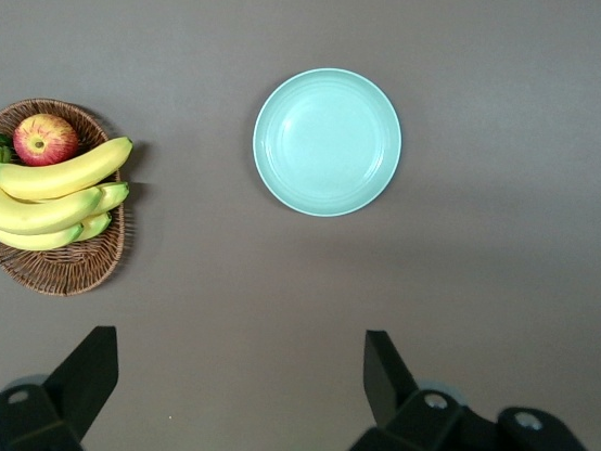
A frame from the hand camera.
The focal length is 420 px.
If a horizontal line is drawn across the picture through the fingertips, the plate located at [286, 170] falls above it.
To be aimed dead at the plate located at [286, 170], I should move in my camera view up.
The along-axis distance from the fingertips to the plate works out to 43 centimeters.
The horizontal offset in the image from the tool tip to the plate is 4 centimeters right.
